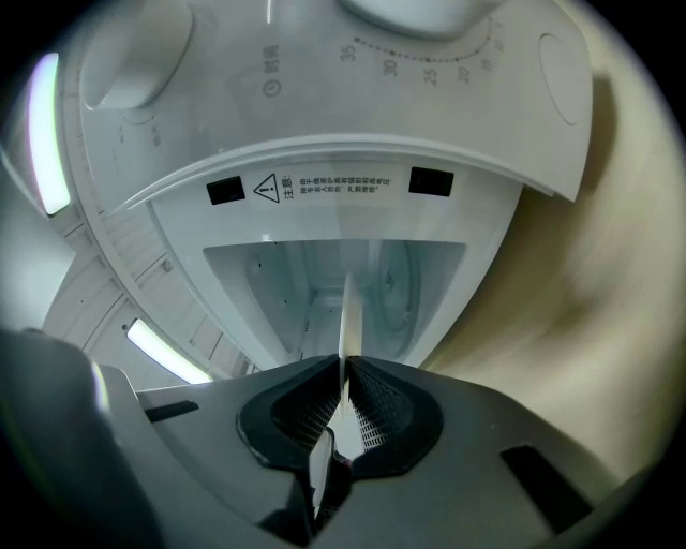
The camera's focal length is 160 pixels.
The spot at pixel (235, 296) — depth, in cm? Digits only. 12.9
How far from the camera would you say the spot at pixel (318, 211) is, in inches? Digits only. 3.2
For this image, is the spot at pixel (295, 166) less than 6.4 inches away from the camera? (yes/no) yes
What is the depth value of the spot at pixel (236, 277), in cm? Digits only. 13.3
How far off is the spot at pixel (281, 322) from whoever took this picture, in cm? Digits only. 24.7
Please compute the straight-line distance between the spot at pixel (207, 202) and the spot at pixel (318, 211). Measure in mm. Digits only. 63
